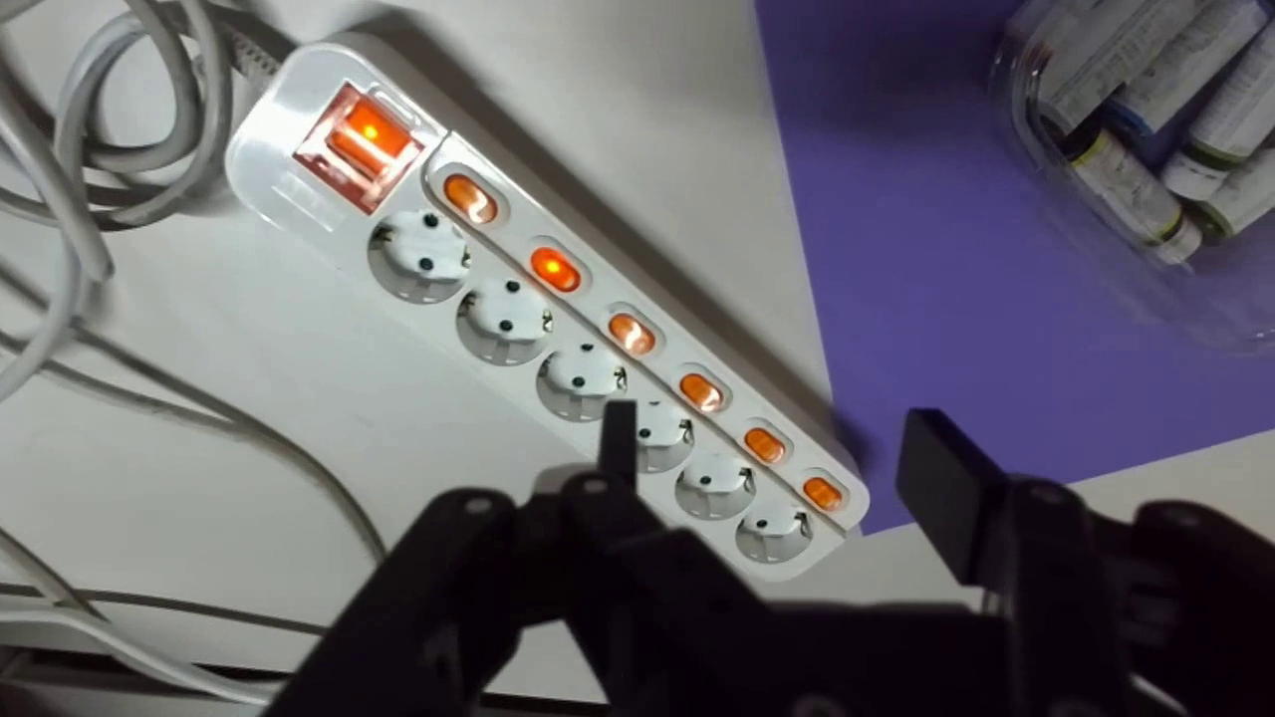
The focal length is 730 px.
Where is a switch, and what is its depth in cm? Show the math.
Pixel: (556, 268)
Edge pixels: (534, 249), (575, 290)
Size in pixels = sqrt((575 - 534)^2 + (290 - 249)^2) = 58 px
Physical size: about 2.2 cm
Distance = focal length * physical size / size in pixels = 730 * 2.2 / 58 = 27.7 cm
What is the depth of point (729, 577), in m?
0.093
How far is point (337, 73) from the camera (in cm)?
25.0
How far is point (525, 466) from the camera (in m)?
0.382
